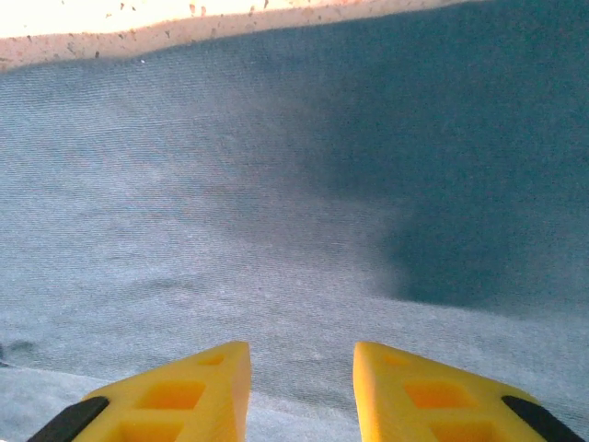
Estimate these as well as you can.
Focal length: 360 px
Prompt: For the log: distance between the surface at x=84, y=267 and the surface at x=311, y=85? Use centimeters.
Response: approximately 12 centimeters

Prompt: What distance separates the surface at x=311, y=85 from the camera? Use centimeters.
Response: approximately 9 centimeters

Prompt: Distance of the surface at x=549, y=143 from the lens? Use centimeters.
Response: approximately 8 centimeters

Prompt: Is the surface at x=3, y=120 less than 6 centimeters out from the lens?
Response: nope

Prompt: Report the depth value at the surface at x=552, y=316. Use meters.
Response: approximately 0.09 meters

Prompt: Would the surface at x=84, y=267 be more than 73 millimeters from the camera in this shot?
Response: yep

